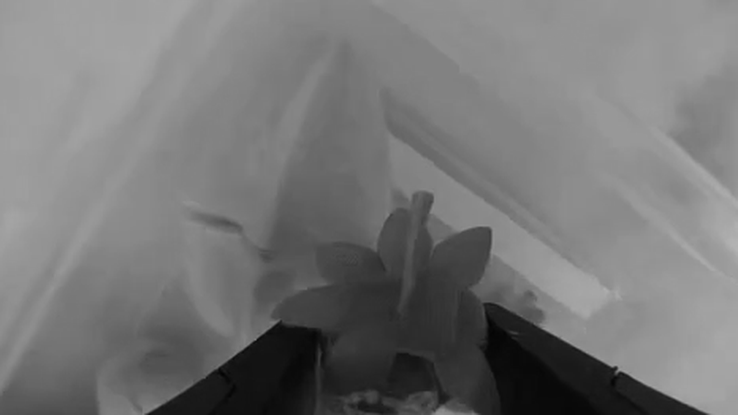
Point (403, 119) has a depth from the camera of 14.6 centimetres.
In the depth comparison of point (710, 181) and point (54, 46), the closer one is point (54, 46).
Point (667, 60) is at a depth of 14.7 centimetres.
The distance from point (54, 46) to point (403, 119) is 9.5 centimetres.
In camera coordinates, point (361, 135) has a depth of 10.5 centimetres.
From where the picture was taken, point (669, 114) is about 15.2 centimetres away.
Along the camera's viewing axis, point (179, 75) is 13.7 centimetres out.
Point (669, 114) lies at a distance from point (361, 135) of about 9.9 centimetres.
